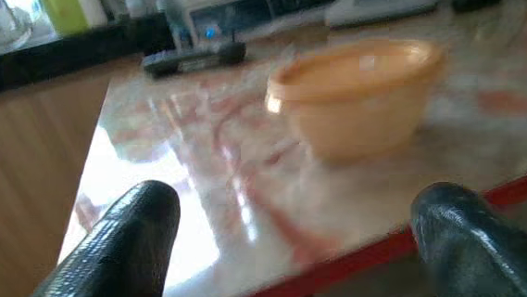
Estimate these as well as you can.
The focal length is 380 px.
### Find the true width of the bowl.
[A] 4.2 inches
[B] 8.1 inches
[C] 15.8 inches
A

